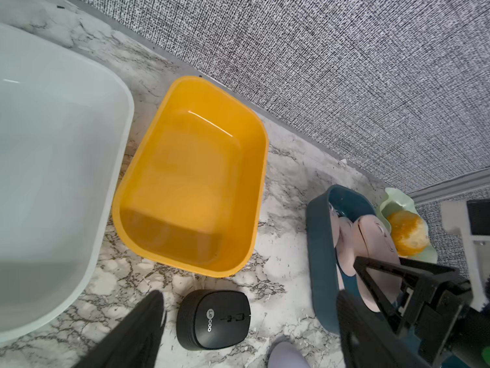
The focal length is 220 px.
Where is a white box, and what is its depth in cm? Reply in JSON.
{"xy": [28, 146], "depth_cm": 23.2}
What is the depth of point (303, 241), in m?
0.40
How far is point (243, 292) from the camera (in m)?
0.31
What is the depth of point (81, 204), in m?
0.24
